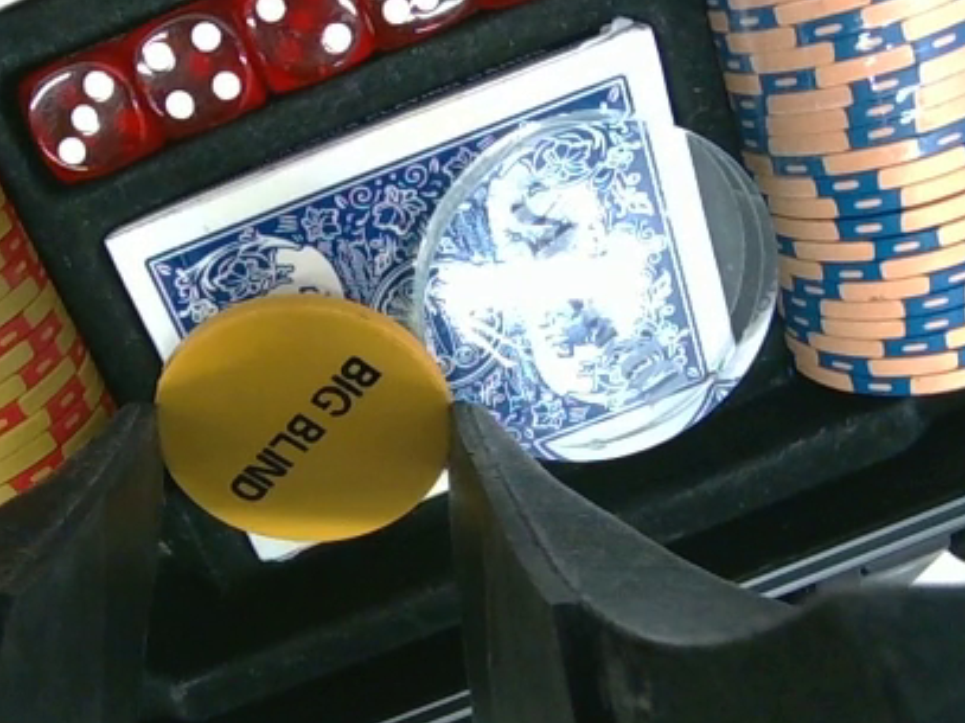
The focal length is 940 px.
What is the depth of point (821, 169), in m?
0.138
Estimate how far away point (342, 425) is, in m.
0.143
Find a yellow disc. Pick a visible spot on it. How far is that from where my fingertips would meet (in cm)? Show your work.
Where the fingertips would meet: at (309, 427), depth: about 14.9 cm
Yellow disc: at (302, 404), depth: about 14.2 cm
Forward = object depth - fingertip depth = 14.2 - 14.9 = -0.7 cm
Right of the fingertips: about -0.1 cm
Down from the fingertips: about -0.4 cm
Distance = sqrt(forward^2 + right^2 + down^2) = sqrt((-0.7)^2 + (-0.1)^2 + (-0.4)^2) = 0.8 cm
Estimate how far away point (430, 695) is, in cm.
15.2
